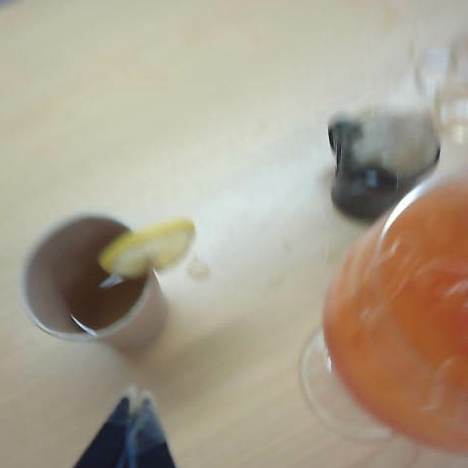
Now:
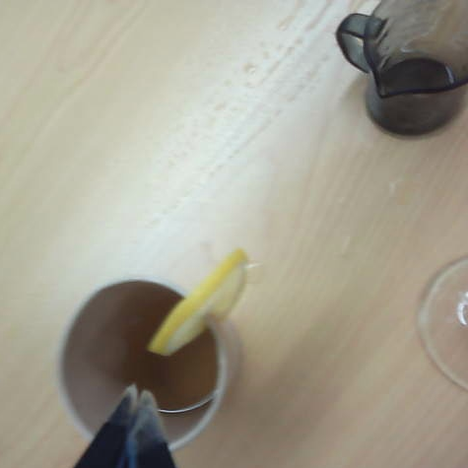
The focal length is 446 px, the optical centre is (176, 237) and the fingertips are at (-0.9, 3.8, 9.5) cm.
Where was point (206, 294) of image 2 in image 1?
[154, 235]
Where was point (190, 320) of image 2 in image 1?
[136, 252]
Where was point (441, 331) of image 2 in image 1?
[315, 366]
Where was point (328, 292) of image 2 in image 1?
[248, 305]
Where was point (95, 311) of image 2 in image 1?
[71, 234]
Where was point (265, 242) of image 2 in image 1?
[217, 251]
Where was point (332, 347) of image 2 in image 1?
[233, 346]
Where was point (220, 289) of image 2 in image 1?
[165, 238]
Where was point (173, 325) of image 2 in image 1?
[123, 248]
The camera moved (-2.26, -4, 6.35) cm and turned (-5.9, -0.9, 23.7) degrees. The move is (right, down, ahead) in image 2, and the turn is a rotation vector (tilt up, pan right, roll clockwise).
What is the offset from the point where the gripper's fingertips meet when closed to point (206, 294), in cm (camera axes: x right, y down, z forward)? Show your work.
Match in image 1: (154, 235)
Lens distortion: small
Corrected for the turn = (154, 235) rotated by (5.9, 0.9, -23.7) degrees = (152, 198)
Disparity in y = 198 - 294 = -96 px
Pixels from centre = 198 - 237 = -39 px
Depth = (focal length * move down - pixels from centre * move ahead) / disparity = (446 * (-4) - (-39) * 6.35) / (-96) = (-1784 - (-247.65)) / (-96) = -1536.35 / (-96) = 16.0 cm
Right of the camera = (x - centre x) * depth / focal length = (206 - 176) * 16.0 / 446 = 1.1 cm
Down from the camera = (y - centre y) * depth / focal length = (294 - 237) * 16.0 / 446 = 2.0 cm
Offset = (right, down, depth) - fingertips = (1.1, 2.0, 16.0) - (-0.9, 3.8, 9.5) = (2.0, -1.8, 6.5) cm
Would the fingertips close on that exact spot? no
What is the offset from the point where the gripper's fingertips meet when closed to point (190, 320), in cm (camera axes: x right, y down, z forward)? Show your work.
Match in image 1: (136, 252)
Lens distortion: small
Corrected for the turn = (136, 252) rotated by (5.9, 0.9, -23.7) degrees = (143, 221)
Disparity in y = 221 - 320 = -99 px
Pixels from centre = 221 - 237 = -16 px
Depth = (focal length * move down - pixels from centre * move ahead) / disparity = (446 * (-4) - (-16) * 6.35) / (-99) = (-1784 - (-101.6)) / (-99) = -1682.4 / (-99) = 17.0 cm
Right of the camera = (x - centre x) * depth / focal length = (190 - 176) * 17.0 / 446 = 0.5 cm
Down from the camera = (y - centre y) * depth / focal length = (320 - 237) * 17.0 / 446 = 3.2 cm
Offset = (right, down, depth) - fingertips = (0.5, 3.2, 17.0) - (-0.9, 3.8, 9.5) = (1.4, -0.6, 7.5) cm
Would the fingertips close on that exact spot? no
